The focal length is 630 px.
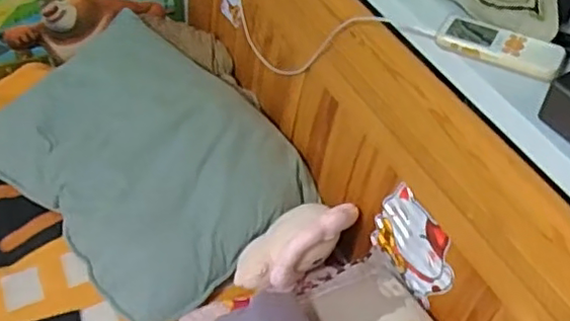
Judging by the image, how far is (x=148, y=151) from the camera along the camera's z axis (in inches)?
39.56

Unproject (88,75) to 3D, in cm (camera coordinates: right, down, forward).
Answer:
(-35.1, -15.2, 109.9)

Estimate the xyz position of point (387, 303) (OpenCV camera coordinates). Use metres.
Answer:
(0.130, 0.182, 0.814)

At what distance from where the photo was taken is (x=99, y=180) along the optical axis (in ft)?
3.237

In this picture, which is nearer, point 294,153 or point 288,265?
point 288,265

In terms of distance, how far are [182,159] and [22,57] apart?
52.4cm

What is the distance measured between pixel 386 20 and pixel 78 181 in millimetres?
539

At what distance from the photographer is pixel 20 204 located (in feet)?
3.441

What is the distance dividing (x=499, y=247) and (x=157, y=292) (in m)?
0.478

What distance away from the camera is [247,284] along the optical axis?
2.922 ft

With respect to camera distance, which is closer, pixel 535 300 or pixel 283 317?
pixel 535 300

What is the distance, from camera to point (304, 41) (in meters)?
0.971

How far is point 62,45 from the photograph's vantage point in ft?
4.269

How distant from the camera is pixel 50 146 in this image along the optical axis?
3.401 ft

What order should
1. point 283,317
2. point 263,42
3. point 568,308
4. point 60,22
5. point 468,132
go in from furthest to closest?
point 60,22 > point 263,42 > point 283,317 > point 468,132 > point 568,308

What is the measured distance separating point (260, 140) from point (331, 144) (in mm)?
118

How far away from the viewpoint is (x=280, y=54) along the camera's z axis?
1044 mm

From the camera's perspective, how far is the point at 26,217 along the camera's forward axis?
3.392 feet

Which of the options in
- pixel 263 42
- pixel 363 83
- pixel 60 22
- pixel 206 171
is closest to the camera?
pixel 363 83

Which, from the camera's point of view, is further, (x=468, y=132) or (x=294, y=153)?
(x=294, y=153)

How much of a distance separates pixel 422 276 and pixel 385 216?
9.3 centimetres

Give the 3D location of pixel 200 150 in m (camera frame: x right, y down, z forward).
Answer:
(-0.132, -0.016, 0.976)

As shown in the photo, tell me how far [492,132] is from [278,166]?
402 millimetres
